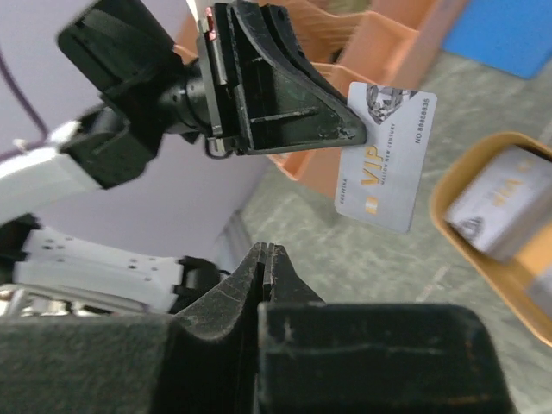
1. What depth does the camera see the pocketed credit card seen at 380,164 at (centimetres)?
Close to 23 cm.
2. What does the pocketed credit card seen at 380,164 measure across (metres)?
Somewhere near 0.05 m.
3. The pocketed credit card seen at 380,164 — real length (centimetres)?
I make the pocketed credit card seen at 380,164 about 9 cm.
